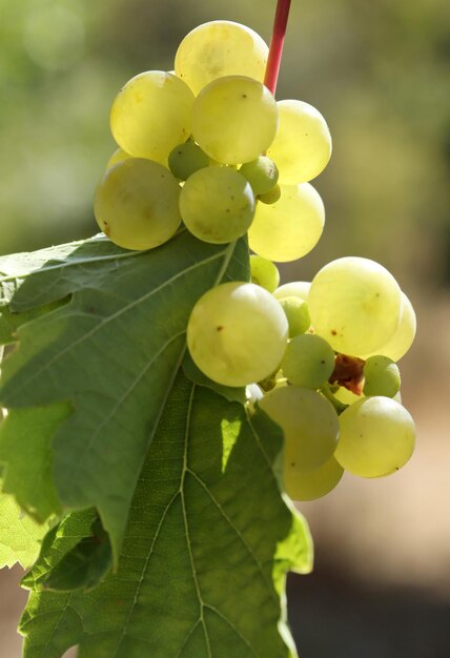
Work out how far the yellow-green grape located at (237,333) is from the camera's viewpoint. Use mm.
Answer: About 222 millimetres from the camera.
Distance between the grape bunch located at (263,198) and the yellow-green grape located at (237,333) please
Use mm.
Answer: I'd say 42 millimetres.
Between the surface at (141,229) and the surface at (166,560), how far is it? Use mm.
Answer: Somewhere around 58 millimetres.
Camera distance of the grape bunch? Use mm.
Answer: The grape bunch sits about 255 millimetres away.
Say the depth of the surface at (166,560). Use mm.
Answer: I'd say 243 millimetres.
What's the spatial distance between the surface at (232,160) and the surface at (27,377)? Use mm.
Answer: Straight line: 52 millimetres.
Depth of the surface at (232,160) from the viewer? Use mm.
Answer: 240 millimetres from the camera.
